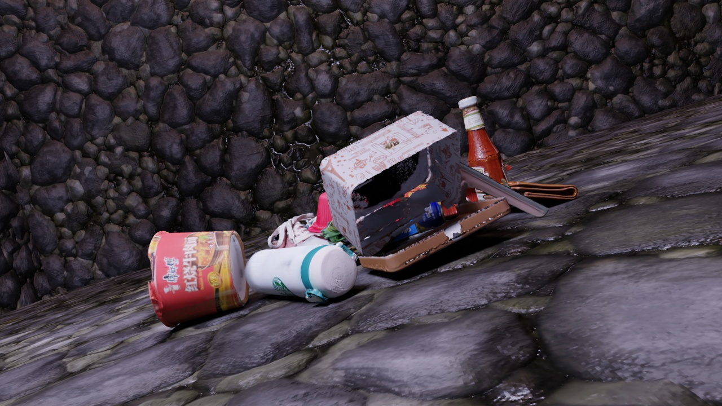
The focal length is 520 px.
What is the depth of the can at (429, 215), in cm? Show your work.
Edges: (409, 227), (444, 215)
Physical size across the line of sight: about 6.4 cm
Size in the image = sqrt((444 - 409)^2 + (227 - 215)^2) = 37 px
Depth = focal length * physical size / size in the image = 520 * 6.4 / 37 = 89.9 cm
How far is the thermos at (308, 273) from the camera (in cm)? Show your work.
Edges: (246, 279), (356, 271)
Physical size across the line of sight: about 14.4 cm
Size in the image = sqrt((356 - 246)^2 + (279 - 271)^2) = 110 px
Depth = focal length * physical size / size in the image = 520 * 14.4 / 110 = 68.1 cm
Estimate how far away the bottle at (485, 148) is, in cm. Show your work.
Edges: (476, 96), (485, 199)
Physical size across the line of sight: about 18.6 cm
Size in the image = sqrt((485 - 476)^2 + (199 - 96)^2) = 103 px
Depth = focal length * physical size / size in the image = 520 * 18.6 / 103 = 93.9 cm
